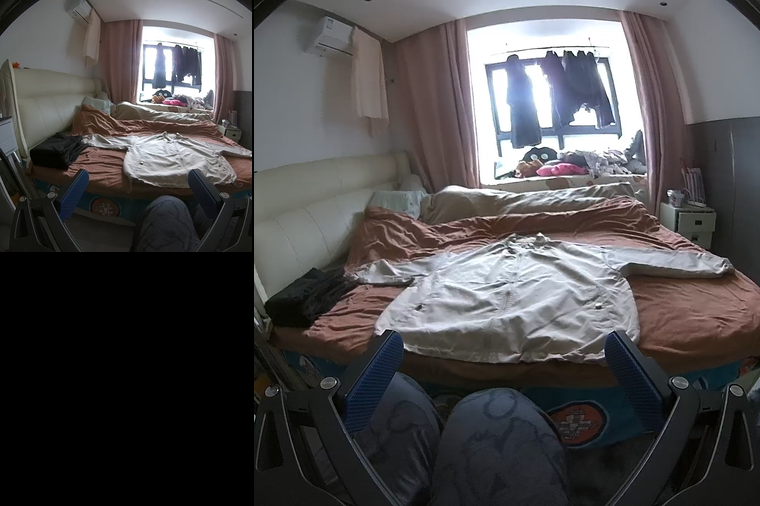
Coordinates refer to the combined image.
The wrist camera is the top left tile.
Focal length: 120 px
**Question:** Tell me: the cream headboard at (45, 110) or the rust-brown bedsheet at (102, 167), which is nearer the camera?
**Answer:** rust-brown bedsheet

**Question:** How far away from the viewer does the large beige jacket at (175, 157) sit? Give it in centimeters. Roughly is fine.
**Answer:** 64

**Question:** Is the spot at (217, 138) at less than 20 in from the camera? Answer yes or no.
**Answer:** no

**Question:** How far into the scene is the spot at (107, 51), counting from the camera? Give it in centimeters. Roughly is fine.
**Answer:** 181

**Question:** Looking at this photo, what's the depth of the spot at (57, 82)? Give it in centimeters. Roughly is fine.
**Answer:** 103

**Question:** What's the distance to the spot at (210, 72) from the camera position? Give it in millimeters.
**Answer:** 1901

